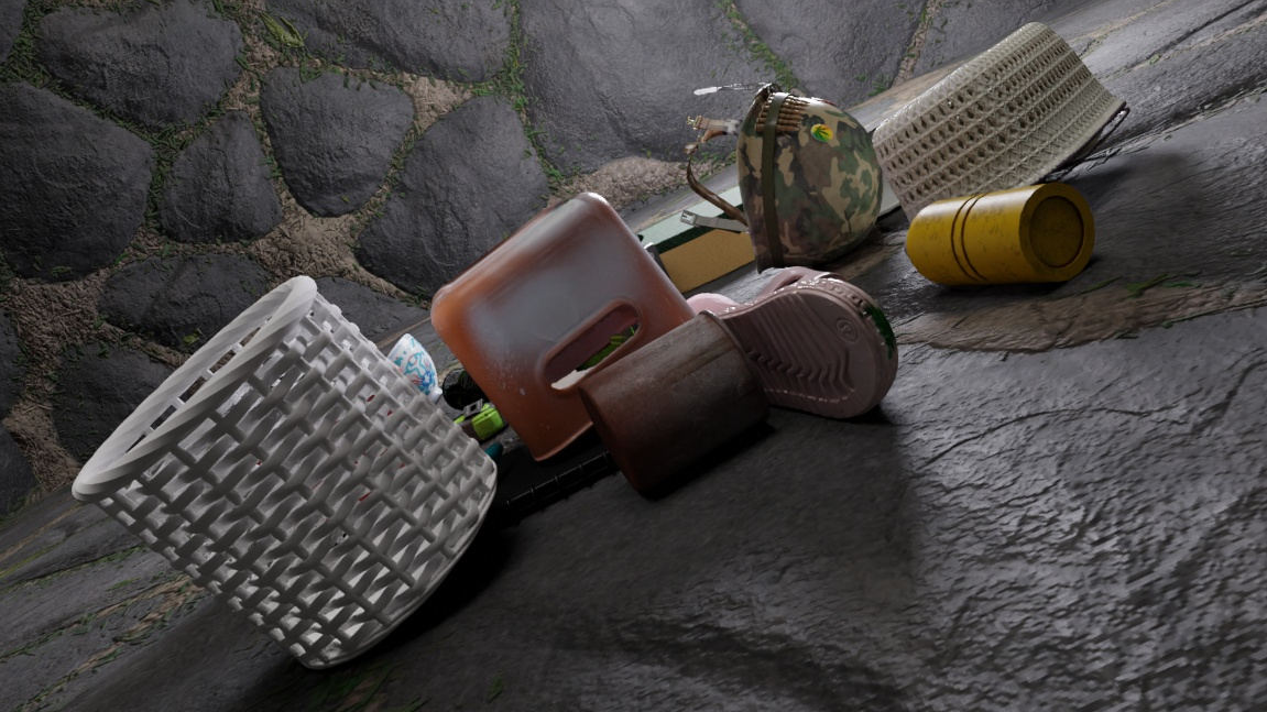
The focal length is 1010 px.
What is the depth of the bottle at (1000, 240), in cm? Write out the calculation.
Edge pixels: (906, 238), (1095, 232)
Real size across the view: about 14.5 cm
Size in pixels = sqrt((1095 - 906)^2 + (238 - 232)^2) = 189 px
Distance from the camera = focal length * real size / size in pixels = 1010 * 14.5 / 189 = 77.5 cm
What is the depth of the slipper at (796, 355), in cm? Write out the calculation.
Edge pixels: (781, 287), (861, 416)
Real size across the view: about 10.5 cm
Size in pixels = sqrt((861 - 781)^2 + (416 - 287)^2) = 152 px
Distance from the camera = focal length * real size / size in pixels = 1010 * 10.5 / 152 = 69.8 cm
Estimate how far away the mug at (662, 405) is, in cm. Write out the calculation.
Edge pixels: (605, 446), (748, 361)
Real size across the view: about 11.8 cm
Size in pixels = sqrt((748 - 605)^2 + (446 - 361)^2) = 166 px
Distance from the camera = focal length * real size / size in pixels = 1010 * 11.8 / 166 = 71.8 cm
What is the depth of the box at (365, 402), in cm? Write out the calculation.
Edge pixels: (252, 413), (445, 414)
Real size across the view: about 18.5 cm
Size in pixels = sqrt((445 - 252)^2 + (414 - 413)^2) = 193 px
Distance from the camera = focal length * real size / size in pixels = 1010 * 18.5 / 193 = 96.8 cm
